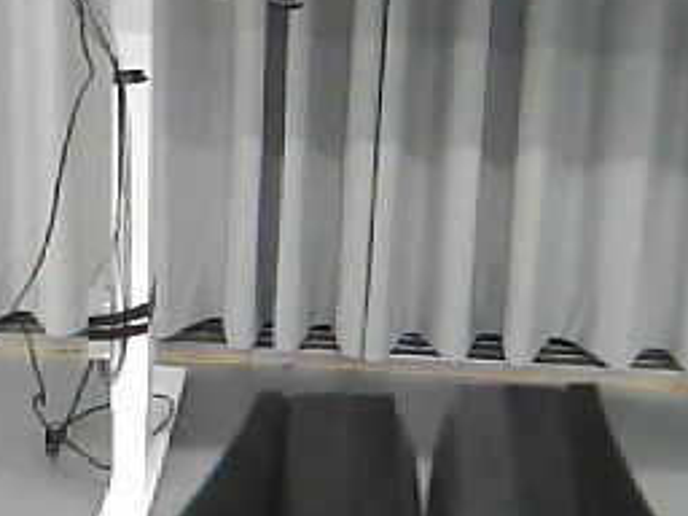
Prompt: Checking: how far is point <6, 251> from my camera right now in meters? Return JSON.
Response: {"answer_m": 2.22}

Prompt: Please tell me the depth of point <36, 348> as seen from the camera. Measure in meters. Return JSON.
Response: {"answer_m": 2.23}

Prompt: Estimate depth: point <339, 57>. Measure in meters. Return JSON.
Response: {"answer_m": 2.04}

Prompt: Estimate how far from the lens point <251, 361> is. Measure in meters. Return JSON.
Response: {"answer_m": 2.22}

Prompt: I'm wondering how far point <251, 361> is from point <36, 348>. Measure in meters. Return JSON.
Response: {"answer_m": 0.35}

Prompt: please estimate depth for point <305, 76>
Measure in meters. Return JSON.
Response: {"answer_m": 2.04}

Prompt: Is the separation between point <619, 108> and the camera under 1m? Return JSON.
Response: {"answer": false}

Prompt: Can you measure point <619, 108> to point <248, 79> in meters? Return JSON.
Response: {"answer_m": 0.58}

